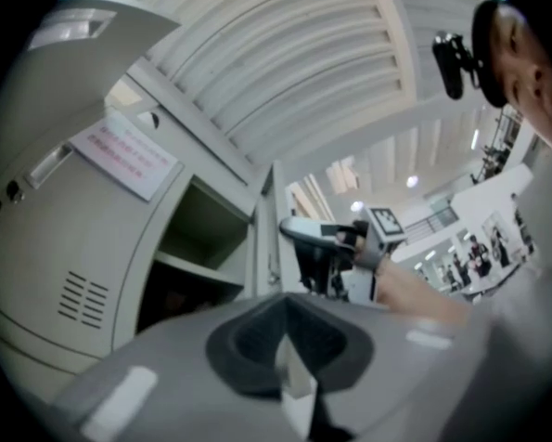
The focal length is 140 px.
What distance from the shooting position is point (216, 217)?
49.1cm

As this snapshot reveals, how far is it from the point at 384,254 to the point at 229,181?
1.335 meters

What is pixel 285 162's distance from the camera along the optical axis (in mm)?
1278

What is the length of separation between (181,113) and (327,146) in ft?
4.083

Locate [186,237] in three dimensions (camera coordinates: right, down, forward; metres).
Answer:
(-0.416, 0.074, 0.593)

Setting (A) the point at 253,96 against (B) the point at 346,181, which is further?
(B) the point at 346,181

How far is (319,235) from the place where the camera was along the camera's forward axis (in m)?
0.171

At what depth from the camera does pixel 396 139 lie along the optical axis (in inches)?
126.00

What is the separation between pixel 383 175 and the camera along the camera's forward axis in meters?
4.298

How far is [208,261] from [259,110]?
49.83 inches

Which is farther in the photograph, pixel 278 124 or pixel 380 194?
pixel 380 194

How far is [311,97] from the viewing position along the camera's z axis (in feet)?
3.220

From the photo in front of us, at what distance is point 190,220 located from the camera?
50.0cm

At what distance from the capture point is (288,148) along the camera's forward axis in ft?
4.487

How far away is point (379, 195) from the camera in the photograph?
4.962 meters

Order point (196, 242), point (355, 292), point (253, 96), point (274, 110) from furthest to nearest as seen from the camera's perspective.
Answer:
point (274, 110) > point (253, 96) > point (196, 242) > point (355, 292)

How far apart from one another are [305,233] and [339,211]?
620.2 cm

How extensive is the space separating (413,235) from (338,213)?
145.09 inches

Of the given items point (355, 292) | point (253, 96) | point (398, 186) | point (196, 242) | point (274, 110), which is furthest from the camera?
point (398, 186)

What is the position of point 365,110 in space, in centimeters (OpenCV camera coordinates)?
(84.1, -107.4, 99.9)

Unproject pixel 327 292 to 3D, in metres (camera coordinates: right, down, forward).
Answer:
(0.074, 0.104, 0.179)

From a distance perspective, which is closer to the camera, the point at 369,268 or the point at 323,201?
the point at 369,268

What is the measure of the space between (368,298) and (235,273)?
0.449m
